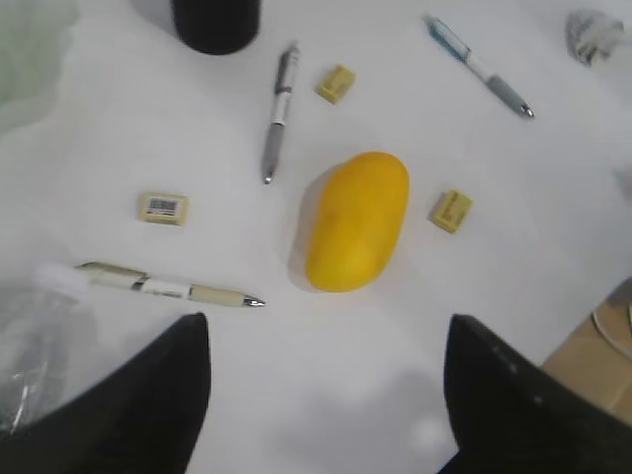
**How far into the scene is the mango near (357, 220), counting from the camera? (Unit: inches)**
Depth: 13.5 in.

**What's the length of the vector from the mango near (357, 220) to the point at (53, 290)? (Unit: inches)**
The distance is about 8.7 in.

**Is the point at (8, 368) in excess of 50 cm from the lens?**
no

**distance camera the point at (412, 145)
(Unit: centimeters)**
42.8 cm.

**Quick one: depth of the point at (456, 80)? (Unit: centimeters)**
That's 46.0 cm.

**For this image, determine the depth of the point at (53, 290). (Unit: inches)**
It's roughly 13.6 in from the lens.

